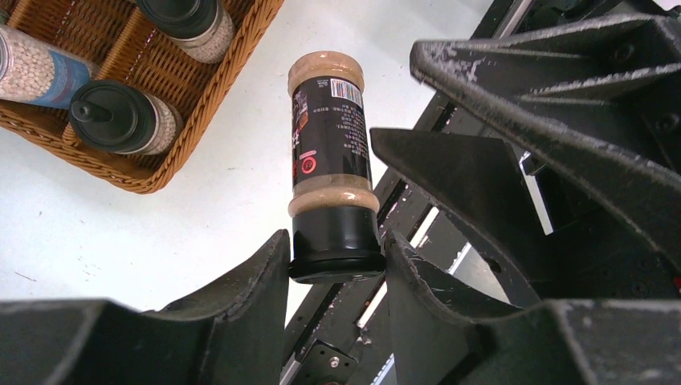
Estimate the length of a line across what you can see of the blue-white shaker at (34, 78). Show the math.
Physical size ≈ 5.7 cm
Edges: (23, 103), (50, 44)
Size in the image = √((50 − 23)² + (103 − 44)²) = 65 px
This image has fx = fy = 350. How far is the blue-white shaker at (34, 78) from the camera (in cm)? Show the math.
Distance from the camera = focal length × physical size / size in the image = 350 × 5.7 / 65 = 30.7 cm
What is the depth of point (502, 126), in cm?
10.9
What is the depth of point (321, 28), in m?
0.417
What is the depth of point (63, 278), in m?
0.429
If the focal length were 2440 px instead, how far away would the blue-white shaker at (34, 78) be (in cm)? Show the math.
Distance from the camera = focal length × physical size / size in the image = 2440 × 5.7 / 65 = 214.0 cm
